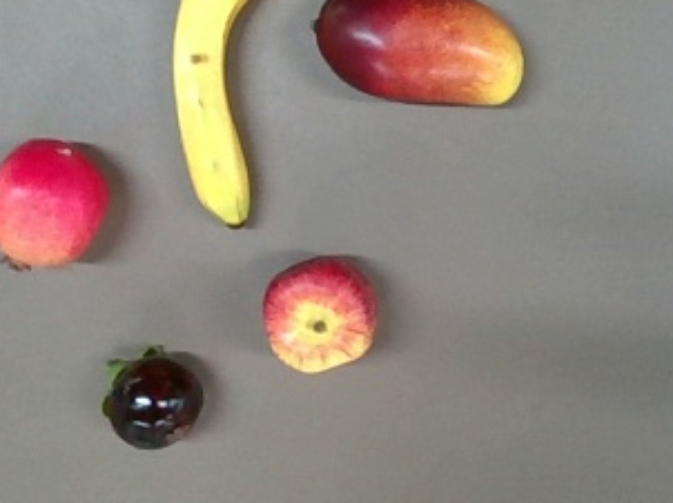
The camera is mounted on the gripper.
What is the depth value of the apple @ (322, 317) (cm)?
50.3 cm.
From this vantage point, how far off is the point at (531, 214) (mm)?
548 mm.
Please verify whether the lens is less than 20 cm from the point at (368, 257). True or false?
False.
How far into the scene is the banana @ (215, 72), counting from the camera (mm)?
513 mm.
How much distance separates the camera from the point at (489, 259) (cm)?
55.5 cm.
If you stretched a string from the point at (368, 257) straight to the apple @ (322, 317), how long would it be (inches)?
2.9 in.
